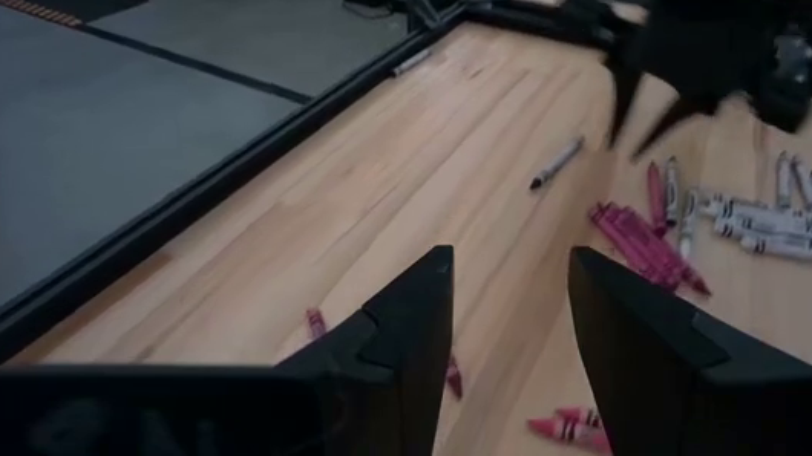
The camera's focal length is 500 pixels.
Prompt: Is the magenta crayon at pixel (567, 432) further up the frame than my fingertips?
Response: No.

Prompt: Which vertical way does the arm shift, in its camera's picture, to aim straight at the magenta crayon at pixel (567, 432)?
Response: Camera frame says down.

